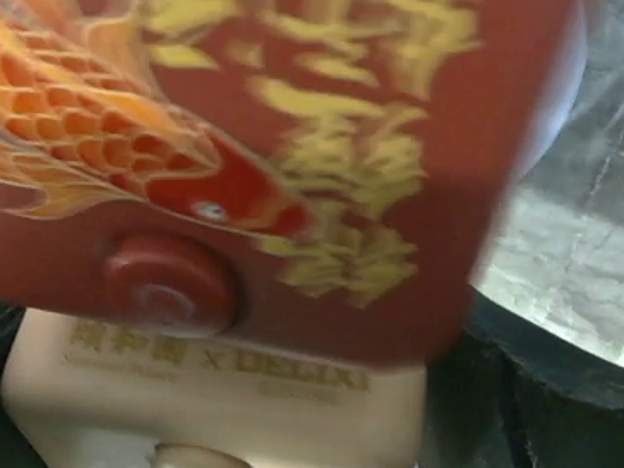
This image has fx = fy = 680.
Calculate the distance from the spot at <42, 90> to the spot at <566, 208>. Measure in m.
roughly 0.131 m

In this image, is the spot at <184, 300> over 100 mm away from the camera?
No

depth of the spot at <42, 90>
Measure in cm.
Depth: 5.5 cm.

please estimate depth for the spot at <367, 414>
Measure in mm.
That's 94 mm.

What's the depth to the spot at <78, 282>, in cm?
The spot at <78, 282> sits about 7.4 cm away.

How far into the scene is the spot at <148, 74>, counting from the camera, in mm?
About 53 mm.

